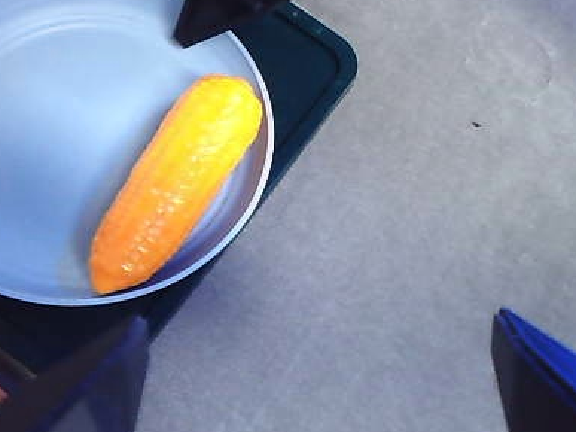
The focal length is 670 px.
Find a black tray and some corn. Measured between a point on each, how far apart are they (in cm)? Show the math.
Black tray: at (305, 63), depth ≈ 44.5 cm
Corn: at (207, 131), depth ≈ 35.6 cm
Offset in the image plane ≈ 7.1 cm
Depth offset = 44.5 - 35.6 = 8.9 cm
Distance = sqrt(offset in the image plane^2 + depth offset^2) = sqrt(7.1^2 + 8.9^2) = 11.4 cm
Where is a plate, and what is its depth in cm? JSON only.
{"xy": [29, 102], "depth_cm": 39.2}
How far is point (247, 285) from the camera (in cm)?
38.1
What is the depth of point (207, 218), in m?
0.377
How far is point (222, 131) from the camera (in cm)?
35.9
